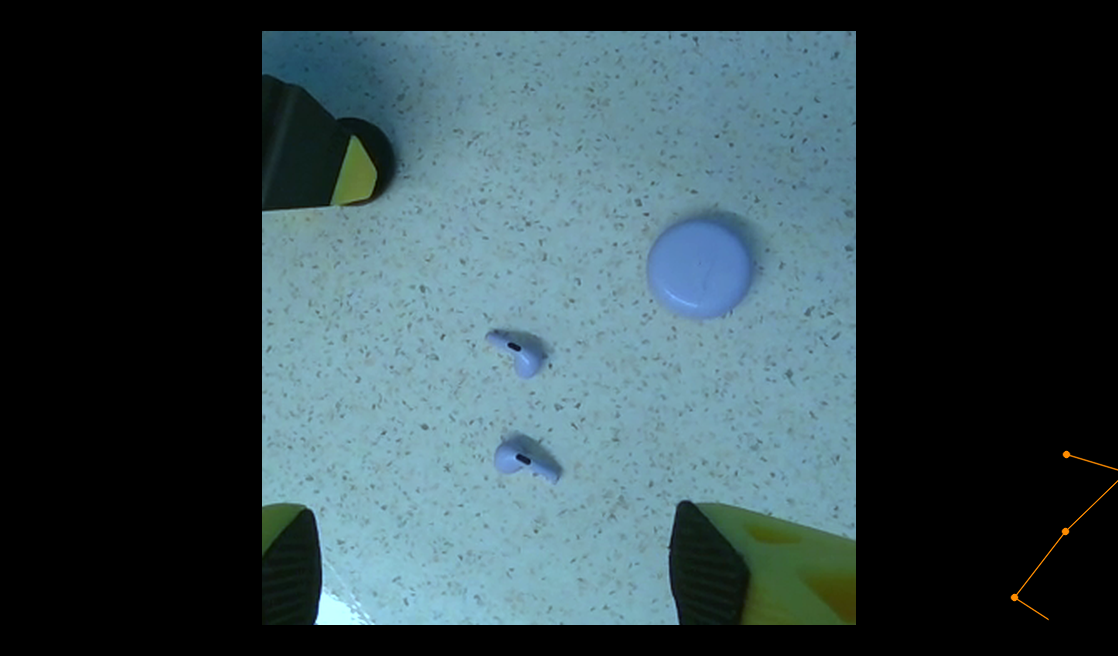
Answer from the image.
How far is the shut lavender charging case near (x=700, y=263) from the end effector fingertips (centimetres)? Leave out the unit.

24.2

